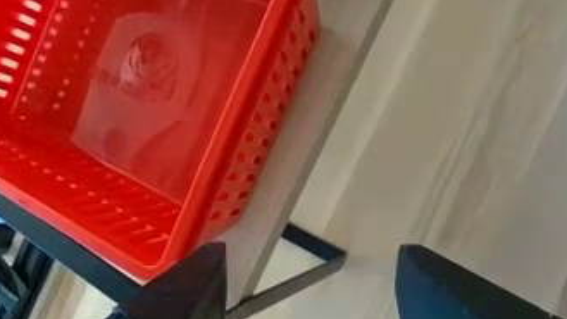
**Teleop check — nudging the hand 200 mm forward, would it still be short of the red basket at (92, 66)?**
No

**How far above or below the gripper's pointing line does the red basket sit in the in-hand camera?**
Up 15 mm

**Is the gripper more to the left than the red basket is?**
No

